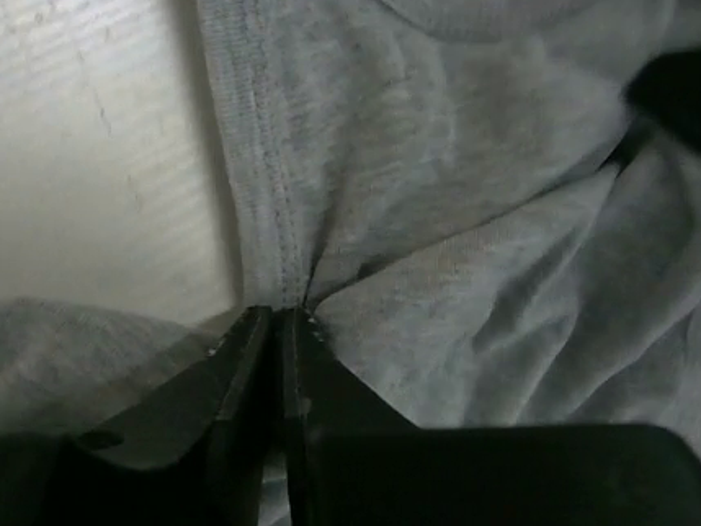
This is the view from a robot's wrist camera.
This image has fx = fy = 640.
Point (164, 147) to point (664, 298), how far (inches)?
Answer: 5.3 in
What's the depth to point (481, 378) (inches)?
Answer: 6.8 in
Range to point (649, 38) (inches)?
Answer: 5.9 in
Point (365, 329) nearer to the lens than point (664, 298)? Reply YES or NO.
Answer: YES
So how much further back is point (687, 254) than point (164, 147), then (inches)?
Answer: 1.6 in
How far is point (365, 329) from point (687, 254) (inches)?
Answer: 3.6 in
